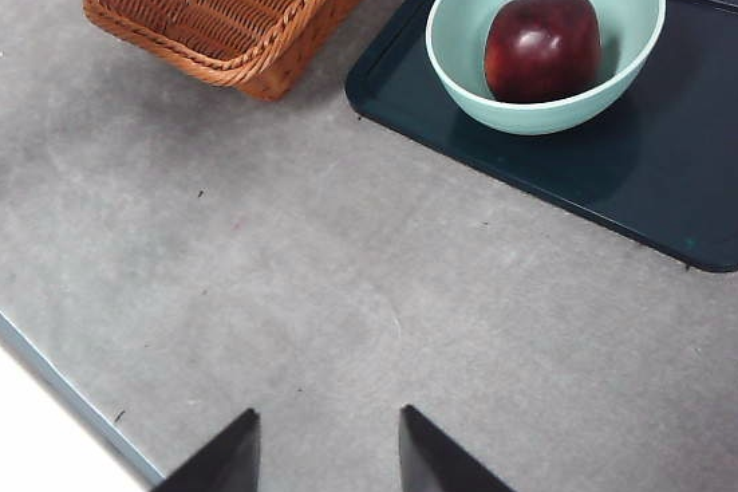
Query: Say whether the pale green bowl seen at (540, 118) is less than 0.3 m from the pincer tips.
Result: yes
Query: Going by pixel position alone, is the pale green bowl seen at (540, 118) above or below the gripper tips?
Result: above
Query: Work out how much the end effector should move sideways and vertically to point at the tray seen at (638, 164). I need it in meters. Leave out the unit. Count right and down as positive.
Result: 0.170, -0.012
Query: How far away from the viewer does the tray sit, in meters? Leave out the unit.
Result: 0.332
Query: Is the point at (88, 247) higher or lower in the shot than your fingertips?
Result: higher
